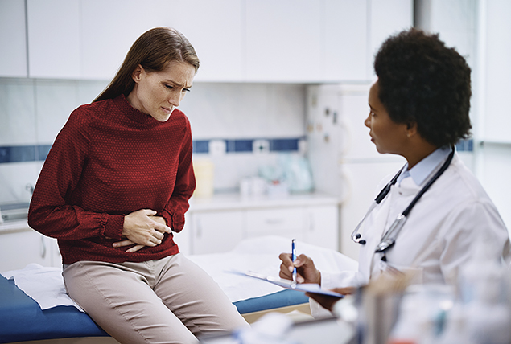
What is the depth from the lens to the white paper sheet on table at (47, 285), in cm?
193.8
